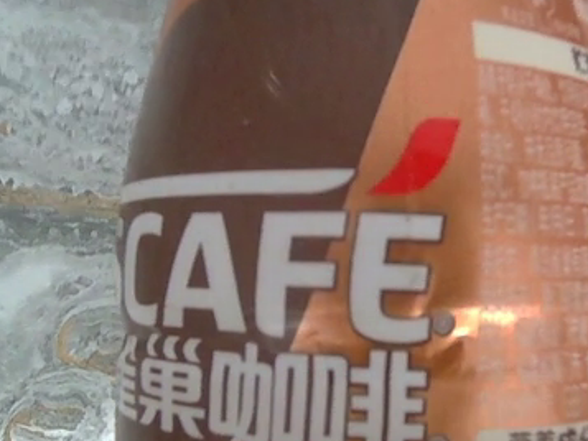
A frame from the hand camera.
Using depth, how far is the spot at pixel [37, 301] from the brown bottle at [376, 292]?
Measured point to point, the spot at pixel [37, 301] and the brown bottle at [376, 292] are 11.8cm apart.
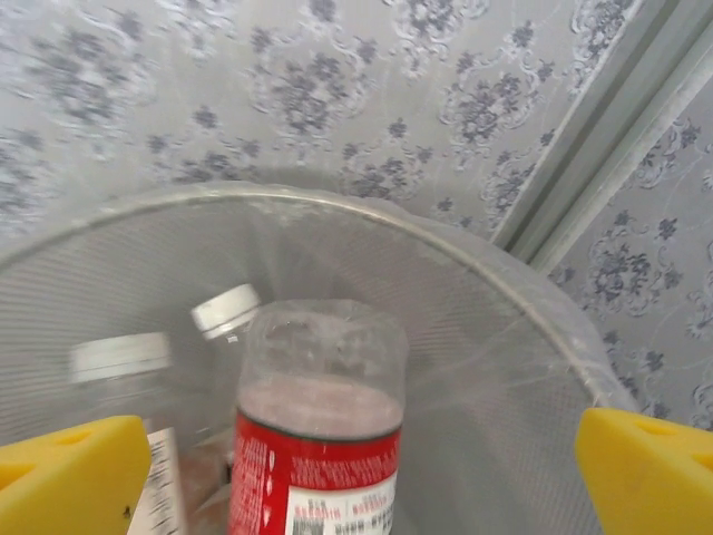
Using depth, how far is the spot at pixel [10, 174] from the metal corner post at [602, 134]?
Measured point to point, the spot at pixel [10, 174] and the metal corner post at [602, 134] are 36.2cm apart.
